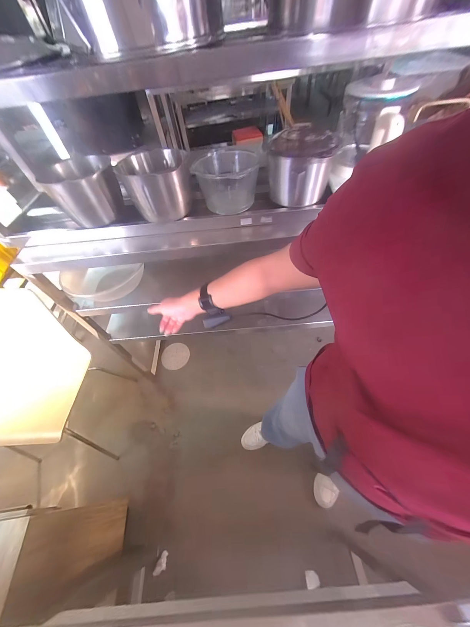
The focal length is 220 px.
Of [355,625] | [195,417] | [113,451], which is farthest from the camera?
[195,417]

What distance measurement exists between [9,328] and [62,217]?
1148mm

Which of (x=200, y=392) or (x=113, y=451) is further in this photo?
(x=200, y=392)

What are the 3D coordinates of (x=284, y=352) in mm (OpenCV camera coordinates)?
(363, 287, 1654)

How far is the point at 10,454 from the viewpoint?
129.8cm

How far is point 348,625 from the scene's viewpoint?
0.372 metres

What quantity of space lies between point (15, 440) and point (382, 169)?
1.550 meters

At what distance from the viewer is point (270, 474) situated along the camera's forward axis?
1.217m

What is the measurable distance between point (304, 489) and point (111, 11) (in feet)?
5.663

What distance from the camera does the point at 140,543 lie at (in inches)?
40.20

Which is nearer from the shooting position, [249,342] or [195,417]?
[195,417]

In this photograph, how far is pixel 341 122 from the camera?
0.625 metres

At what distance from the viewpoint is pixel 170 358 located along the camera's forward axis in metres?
1.614

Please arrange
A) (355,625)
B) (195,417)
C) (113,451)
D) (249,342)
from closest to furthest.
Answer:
(355,625) → (113,451) → (195,417) → (249,342)

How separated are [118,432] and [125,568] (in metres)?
0.563

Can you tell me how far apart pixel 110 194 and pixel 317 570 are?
1.665 m

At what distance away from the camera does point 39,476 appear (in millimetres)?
1271

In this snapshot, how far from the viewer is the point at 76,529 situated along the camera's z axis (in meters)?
0.758

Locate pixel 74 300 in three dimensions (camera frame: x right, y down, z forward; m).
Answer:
(-0.613, -0.049, 0.857)

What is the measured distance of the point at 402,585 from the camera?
0.508 metres

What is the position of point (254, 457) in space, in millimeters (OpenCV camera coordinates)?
(110, 821, 1279)

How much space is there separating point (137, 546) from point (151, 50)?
1.651 metres
